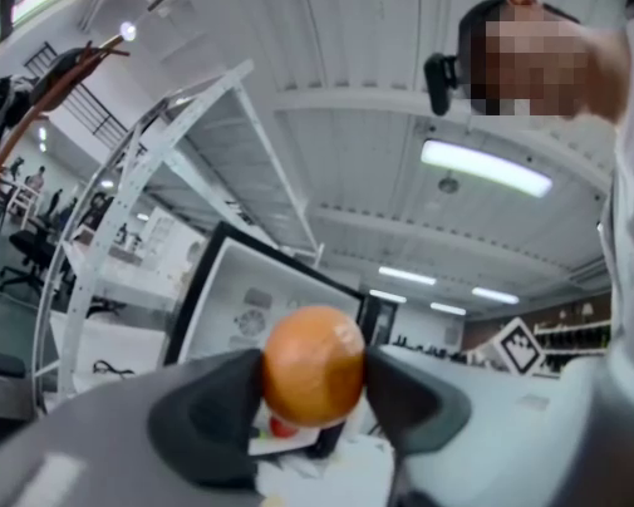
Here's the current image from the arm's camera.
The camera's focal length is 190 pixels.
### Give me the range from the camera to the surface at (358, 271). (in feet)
17.3 feet

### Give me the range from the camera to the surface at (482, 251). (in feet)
7.9 feet

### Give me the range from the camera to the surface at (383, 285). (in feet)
18.3 feet

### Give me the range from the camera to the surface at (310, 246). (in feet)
6.7 feet

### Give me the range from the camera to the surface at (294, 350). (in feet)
0.3 feet

